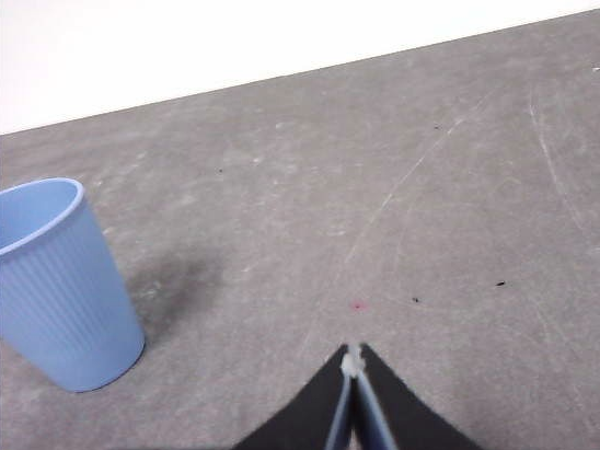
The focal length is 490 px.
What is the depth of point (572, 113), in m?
0.453
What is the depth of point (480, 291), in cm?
29.6
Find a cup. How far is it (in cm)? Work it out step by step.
Pixel: (65, 311)
Endpoints: (13, 187), (92, 389)
Span in the image = √((92 − 13)² + (389 − 187)²) = 217 px
Actual span ≈ 12.5 cm
Depth = focal length × actual span ÷ span in the image = 490 × 12.5 ÷ 217 = 28.2 cm
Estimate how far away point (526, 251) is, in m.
0.316
